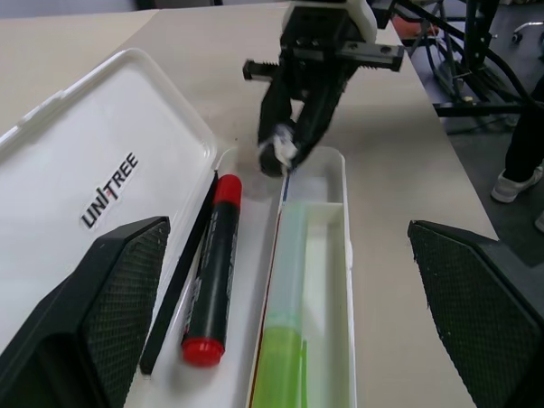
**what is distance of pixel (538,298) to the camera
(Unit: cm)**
Pixel (538,298) sits about 6.1 centimetres away.

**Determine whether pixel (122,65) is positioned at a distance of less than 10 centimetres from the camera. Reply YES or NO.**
NO

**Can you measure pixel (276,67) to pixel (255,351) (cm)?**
Close to 18.0 centimetres.

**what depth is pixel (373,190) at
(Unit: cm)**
Around 23.9 centimetres.

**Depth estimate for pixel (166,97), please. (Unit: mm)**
Somewhere near 229 millimetres.

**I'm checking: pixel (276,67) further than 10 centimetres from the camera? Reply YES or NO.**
YES

